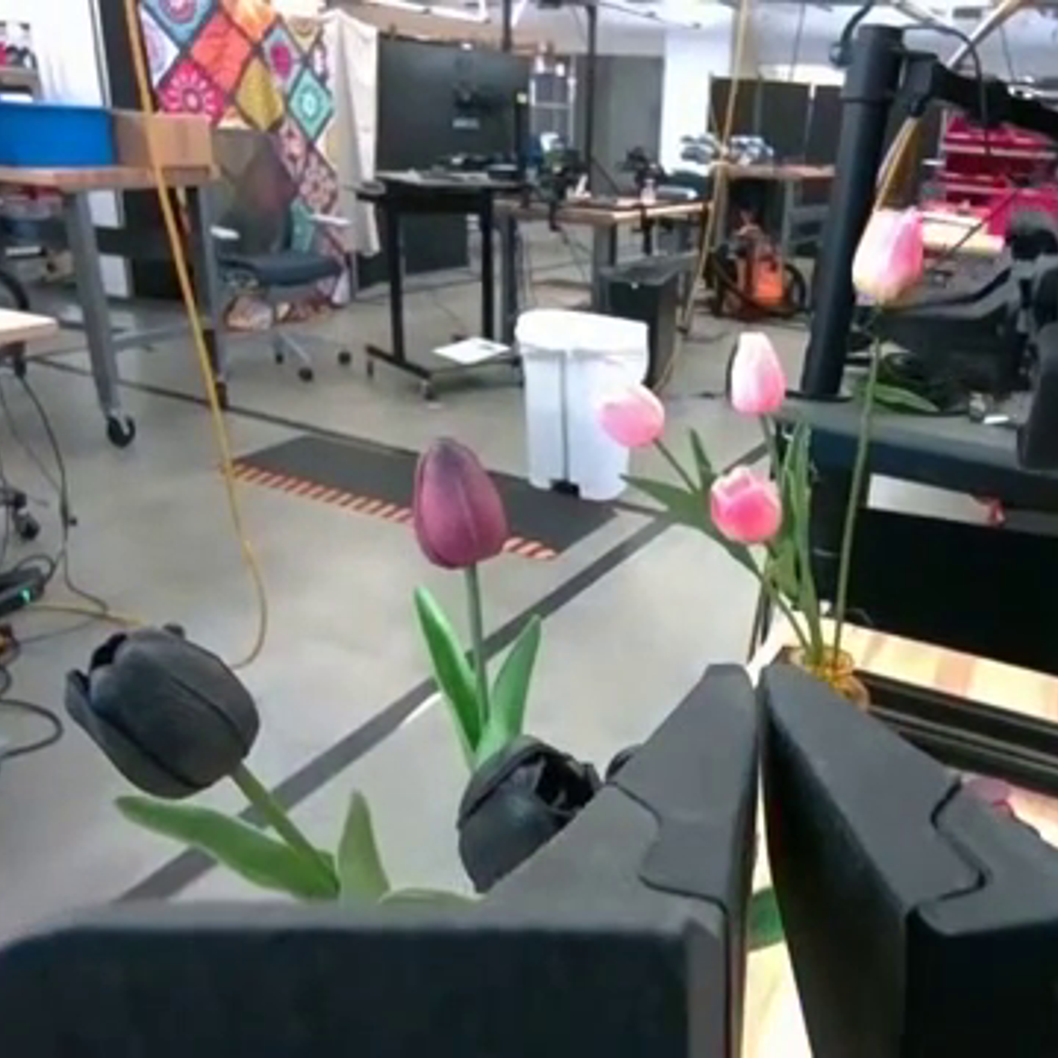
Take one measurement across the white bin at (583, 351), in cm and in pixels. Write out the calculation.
True size ≈ 63.9 cm
Opposite edges: (556, 484), (586, 313)
Size in the image = √((586 − 556)² + (484 − 313)²) = 174 px
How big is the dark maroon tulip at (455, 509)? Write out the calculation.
True size ≈ 4.6 cm
Opposite edges: (433, 441), (474, 564)
Size in the image = √((474 − 433)² + (564 − 441)²) = 130 px
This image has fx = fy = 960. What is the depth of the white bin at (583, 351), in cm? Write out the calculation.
Distance from the camera = focal length × true size / size in the image = 960 × 63.9 / 174 = 352.6 cm
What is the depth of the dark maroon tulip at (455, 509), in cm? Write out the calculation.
Distance from the camera = focal length × true size / size in the image = 960 × 4.6 / 130 = 34.0 cm
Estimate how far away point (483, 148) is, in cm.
448.5
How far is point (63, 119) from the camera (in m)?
3.422
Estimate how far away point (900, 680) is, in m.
0.801
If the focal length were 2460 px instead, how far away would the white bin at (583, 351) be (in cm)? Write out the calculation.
Distance from the camera = focal length × true size / size in the image = 2460 × 63.9 / 174 = 903.4 cm
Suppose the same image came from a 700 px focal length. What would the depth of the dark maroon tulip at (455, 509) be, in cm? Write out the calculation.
Distance from the camera = focal length × true size / size in the image = 700 × 4.6 / 130 = 24.8 cm
